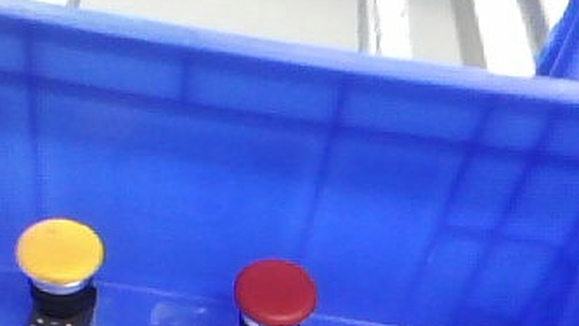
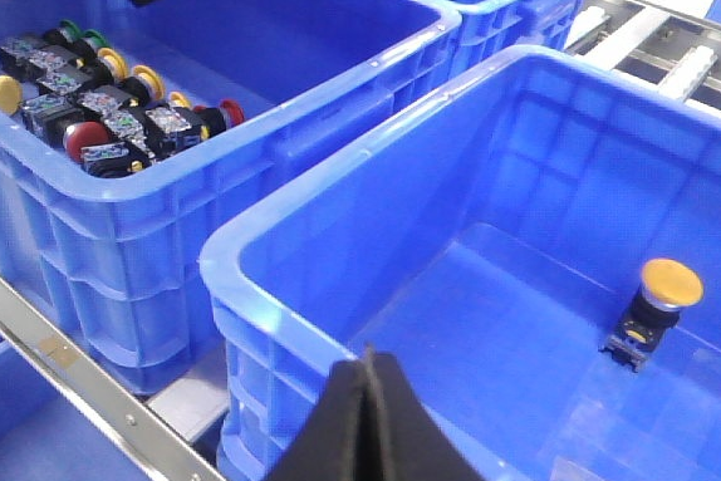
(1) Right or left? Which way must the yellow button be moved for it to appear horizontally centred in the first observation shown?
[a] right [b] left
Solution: a
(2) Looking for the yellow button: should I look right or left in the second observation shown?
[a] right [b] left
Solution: a
